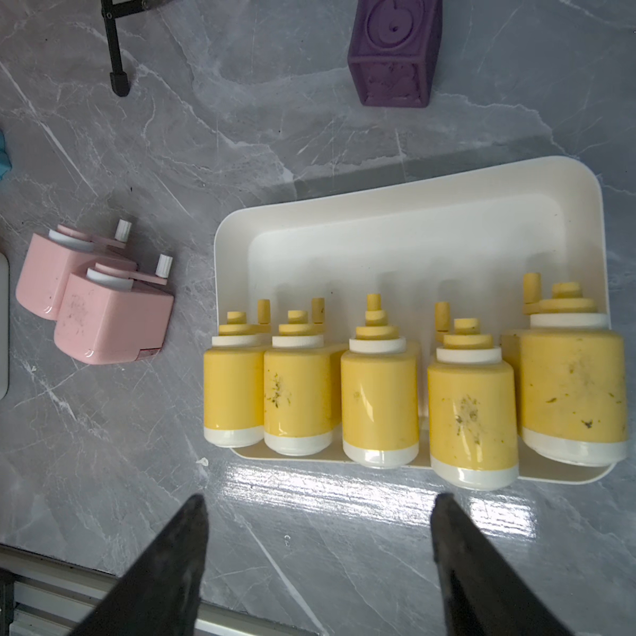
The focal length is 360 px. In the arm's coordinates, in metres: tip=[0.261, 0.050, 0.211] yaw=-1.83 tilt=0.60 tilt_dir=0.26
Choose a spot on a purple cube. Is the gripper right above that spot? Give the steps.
Purple cube: pixel (396, 29)
Going straight down, the gripper lands at: (386, 416)
Offset right in the picture ≈ 0.003 m
Offset up in the picture ≈ 0.235 m
Picture right, in the arm's axes = (cos(yaw), sin(yaw)) = (cos(-1.83), sin(-1.83)) = (-0.256, -0.967)
Picture up, in the arm's axes = (-sin(yaw), cos(yaw)) = (0.967, -0.256)
Move = offset right · picture right + offset up · picture up = 0.003 · (-0.256, -0.967) + 0.235 · (0.967, -0.256) = (0.226, -0.063) m
New position = tip + move = (0.261, 0.050) + (0.226, -0.063) = (0.487, -0.013) m
Distance to move = √(0.226² + (-0.063)²) = 0.235 m
Lined up (within 0.02 m)? 0.235 ≥ 0.02, so no
